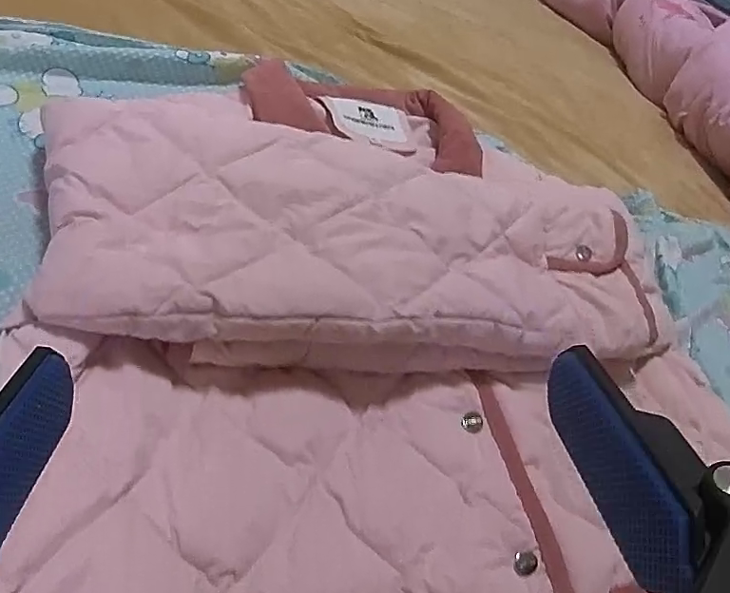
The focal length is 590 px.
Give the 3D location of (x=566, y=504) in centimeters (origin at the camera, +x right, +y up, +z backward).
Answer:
(12.6, -13.2, -33.5)

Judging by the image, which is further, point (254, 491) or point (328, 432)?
point (328, 432)

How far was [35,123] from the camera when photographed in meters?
0.395

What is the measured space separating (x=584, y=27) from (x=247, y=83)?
3.867ft

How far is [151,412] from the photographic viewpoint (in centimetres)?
27.5

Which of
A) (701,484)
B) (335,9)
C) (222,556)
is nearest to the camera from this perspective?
(701,484)

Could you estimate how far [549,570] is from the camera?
299 mm

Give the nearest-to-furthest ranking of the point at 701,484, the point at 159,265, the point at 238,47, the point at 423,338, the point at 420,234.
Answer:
1. the point at 701,484
2. the point at 159,265
3. the point at 423,338
4. the point at 420,234
5. the point at 238,47

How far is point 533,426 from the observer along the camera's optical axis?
14.60 inches

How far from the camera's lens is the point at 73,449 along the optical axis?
240 mm

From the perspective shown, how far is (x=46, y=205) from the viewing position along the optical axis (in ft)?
1.165

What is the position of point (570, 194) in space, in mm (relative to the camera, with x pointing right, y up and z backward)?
(199, 92, -533)

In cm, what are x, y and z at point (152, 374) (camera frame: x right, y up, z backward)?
(-10.9, -4.3, -29.0)

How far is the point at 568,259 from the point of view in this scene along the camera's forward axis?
0.447 metres

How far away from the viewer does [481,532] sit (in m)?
0.303

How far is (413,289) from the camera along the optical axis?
33.5 cm

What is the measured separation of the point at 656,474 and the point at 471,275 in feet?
0.976

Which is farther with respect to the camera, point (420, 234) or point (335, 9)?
point (335, 9)

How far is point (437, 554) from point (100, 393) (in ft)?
0.617

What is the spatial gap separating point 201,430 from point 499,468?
0.574 ft

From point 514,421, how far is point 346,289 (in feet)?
0.488

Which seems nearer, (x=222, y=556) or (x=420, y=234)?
(x=222, y=556)

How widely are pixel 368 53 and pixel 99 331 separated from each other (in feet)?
1.774
